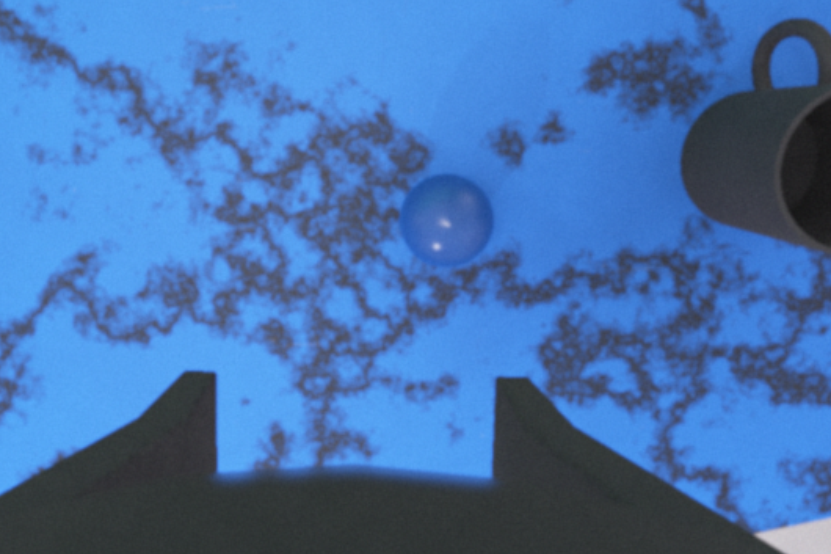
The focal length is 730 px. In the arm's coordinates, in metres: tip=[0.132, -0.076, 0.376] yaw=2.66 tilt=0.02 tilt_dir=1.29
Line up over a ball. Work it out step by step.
Ball: pixel (446, 220)
Where the gripper would land: (356, 213)
Gap right in the picture ~ 0.050 m
Gap up in the picture ~ 0.004 m
Picture right, in the arm's axes = (cos(yaw), sin(yaw)) = (cos(2.66), sin(2.66)) = (-0.886, 0.463)
Picture up, in the arm's axes = (-sin(yaw), cos(yaw)) = (-0.463, -0.886)
Move = gap right * picture right + gap up * picture up = 0.050 * (-0.886, 0.463) + 0.004 * (-0.463, -0.886) = (-0.046, 0.020) m
New position = tip + move = (0.132, -0.076) + (-0.046, 0.020) = (0.086, -0.056) m
Distance to move = sqrt((-0.046)**2 + 0.020**2) = 0.050 m
Lined up before moving (within 0.02 m)? 0.050 >= 0.02, so no
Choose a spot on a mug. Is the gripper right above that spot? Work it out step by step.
Mug: pixel (754, 143)
Where the gripper would land: (356, 213)
Gap right in the picture ~ 0.205 m
Gap up in the picture ~ 0.050 m
Picture right, in the arm's axes = (cos(yaw), sin(yaw)) = (cos(2.66), sin(2.66)) = (-0.886, 0.463)
Picture up, in the arm's axes = (-sin(yaw), cos(yaw)) = (-0.463, -0.886)
Move = gap right * picture right + gap up * picture up = 0.205 * (-0.886, 0.463) + 0.050 * (-0.463, -0.886) = (-0.205, 0.051) m
New position = tip + move = (0.132, -0.076) + (-0.205, 0.051) = (-0.073, -0.025) m
Distance to move = sqrt((-0.205)**2 + 0.051**2) = 0.211 m
Lined up (within 0.02 m)? 0.211 >= 0.02, so no
